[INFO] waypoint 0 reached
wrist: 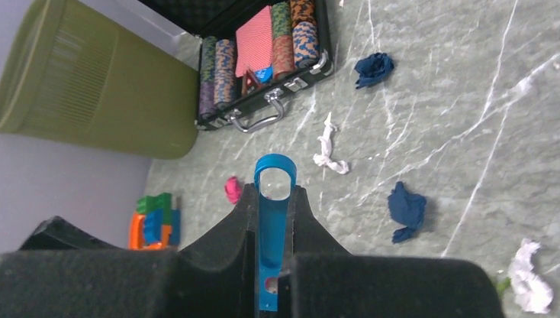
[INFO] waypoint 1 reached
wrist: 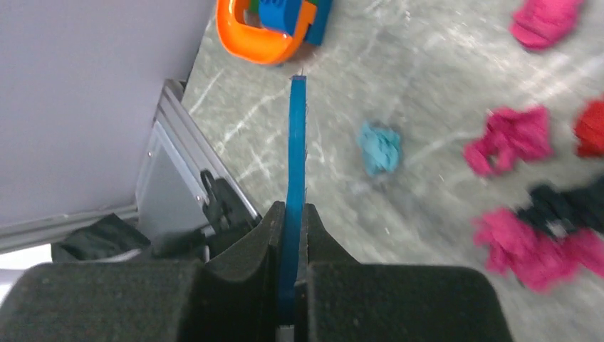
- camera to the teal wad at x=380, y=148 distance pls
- 0.250 meters
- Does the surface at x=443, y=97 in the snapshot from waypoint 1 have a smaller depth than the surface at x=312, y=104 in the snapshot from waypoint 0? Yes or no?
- yes
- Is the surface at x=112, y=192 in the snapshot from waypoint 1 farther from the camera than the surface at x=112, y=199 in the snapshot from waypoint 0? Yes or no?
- no
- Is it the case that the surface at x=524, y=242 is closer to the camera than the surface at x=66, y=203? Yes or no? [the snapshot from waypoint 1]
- yes
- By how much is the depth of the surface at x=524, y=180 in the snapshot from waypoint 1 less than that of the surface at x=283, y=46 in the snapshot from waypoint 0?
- 0.306 meters
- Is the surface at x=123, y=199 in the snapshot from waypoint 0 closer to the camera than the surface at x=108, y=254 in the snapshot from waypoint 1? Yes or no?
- no
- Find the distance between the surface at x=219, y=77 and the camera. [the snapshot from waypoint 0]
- 0.611 meters
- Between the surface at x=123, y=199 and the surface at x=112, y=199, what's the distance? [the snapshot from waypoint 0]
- 0.024 meters
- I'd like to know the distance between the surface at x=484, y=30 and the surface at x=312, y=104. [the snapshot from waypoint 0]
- 0.238 meters
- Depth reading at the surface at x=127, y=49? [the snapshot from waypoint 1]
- 0.419 meters
